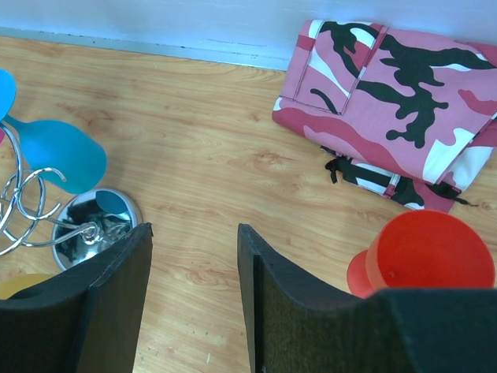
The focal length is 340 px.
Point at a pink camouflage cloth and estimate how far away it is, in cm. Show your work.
Position in the image: (408, 98)
Edge pixels: (390, 198), (421, 32)
Size in the image = sqrt((421 - 390)**2 + (198 - 32)**2) = 169 px
True size ~ 20.8 cm
Depth = focal length * true size / size in the image = 340 * 20.8 / 169 = 41.8 cm
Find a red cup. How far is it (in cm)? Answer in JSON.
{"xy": [427, 252], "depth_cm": 27.0}
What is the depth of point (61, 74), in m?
0.647
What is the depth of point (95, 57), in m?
0.640
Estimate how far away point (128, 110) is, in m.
0.582
